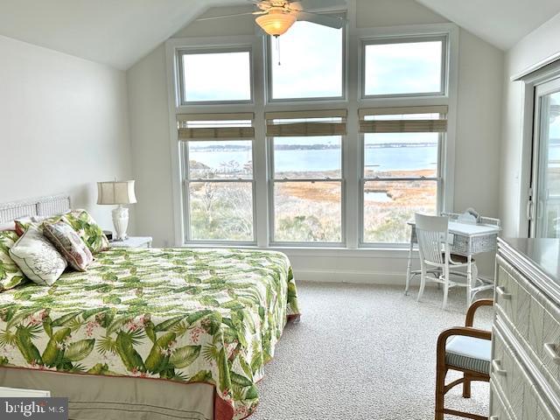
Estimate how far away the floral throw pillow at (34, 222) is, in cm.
356.2
